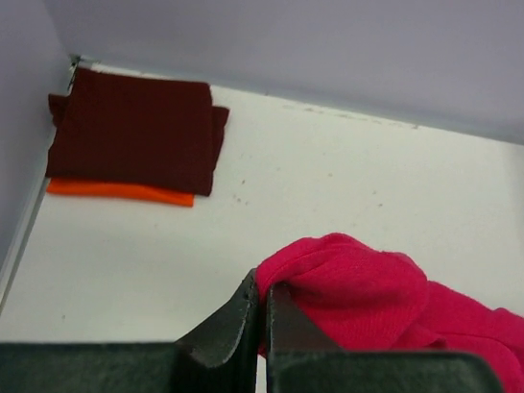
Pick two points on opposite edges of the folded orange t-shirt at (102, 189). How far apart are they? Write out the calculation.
Real size: about 22.2 cm
Endpoints: (48, 185), (194, 198)
Apparent size = sqrt((194 - 48)^2 + (198 - 185)^2) = 147 px
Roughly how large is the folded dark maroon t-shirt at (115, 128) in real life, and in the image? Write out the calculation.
Real size: about 27.5 cm
Endpoints: (53, 121), (221, 142)
Apparent size = sqrt((221 - 53)^2 + (142 - 121)^2) = 169 px
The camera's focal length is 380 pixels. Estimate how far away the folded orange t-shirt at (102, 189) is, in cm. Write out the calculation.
Distance from the camera = focal length * real size / apparent size = 380 * 22.2 / 147 = 57.4 cm
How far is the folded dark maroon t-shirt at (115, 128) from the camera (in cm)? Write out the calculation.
Distance from the camera = focal length * real size / apparent size = 380 * 27.5 / 169 = 61.8 cm
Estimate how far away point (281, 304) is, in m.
0.109
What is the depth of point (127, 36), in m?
0.666
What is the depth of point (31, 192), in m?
0.592
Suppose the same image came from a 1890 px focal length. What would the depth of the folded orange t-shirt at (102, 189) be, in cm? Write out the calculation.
Distance from the camera = focal length * real size / apparent size = 1890 * 22.2 / 147 = 285.4 cm
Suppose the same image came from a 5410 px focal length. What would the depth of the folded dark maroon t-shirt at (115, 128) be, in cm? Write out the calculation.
Distance from the camera = focal length * real size / apparent size = 5410 * 27.5 / 169 = 880.3 cm
